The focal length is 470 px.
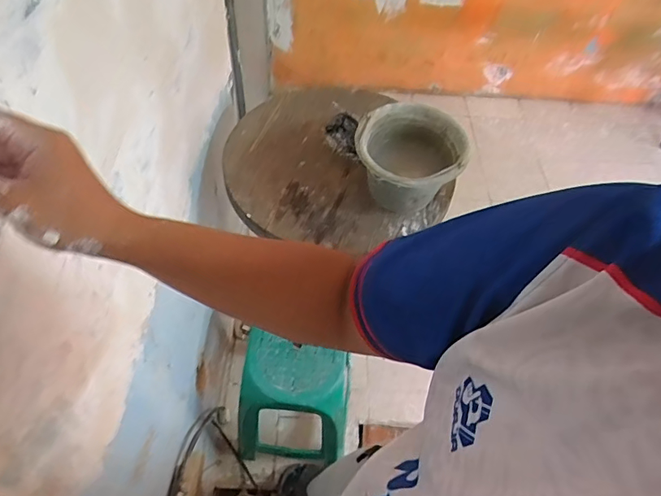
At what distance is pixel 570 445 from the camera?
0.699ft

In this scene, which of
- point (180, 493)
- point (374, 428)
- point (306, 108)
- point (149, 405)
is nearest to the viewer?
point (149, 405)

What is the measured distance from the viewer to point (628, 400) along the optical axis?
0.659 feet

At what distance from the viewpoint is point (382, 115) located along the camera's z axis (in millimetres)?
1081

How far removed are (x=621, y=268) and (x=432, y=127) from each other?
917mm

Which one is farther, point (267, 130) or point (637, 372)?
point (267, 130)

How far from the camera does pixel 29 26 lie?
1.492ft

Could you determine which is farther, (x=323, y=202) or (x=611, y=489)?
(x=323, y=202)

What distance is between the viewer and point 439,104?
2.78m

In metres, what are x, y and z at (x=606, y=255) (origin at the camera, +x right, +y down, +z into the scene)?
(0.136, 0.004, 0.230)

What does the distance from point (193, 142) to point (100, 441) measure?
2.233 ft

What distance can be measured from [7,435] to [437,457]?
423mm

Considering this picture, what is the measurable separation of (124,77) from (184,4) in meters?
0.40

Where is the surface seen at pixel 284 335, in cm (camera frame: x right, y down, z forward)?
(-4.5, 8.6, 45.8)

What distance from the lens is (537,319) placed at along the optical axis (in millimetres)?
241

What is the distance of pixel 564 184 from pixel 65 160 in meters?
2.34

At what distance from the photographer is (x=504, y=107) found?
2.54 metres

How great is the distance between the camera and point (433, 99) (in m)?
2.75

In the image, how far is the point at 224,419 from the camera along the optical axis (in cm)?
151.8

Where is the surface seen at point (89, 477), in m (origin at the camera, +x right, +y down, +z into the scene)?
(-0.328, 0.313, 0.635)

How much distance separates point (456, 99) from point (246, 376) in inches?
85.25

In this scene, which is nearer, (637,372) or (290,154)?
(637,372)

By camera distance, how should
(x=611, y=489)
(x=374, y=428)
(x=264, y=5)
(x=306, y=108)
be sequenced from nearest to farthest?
(x=611, y=489) < (x=306, y=108) < (x=374, y=428) < (x=264, y=5)
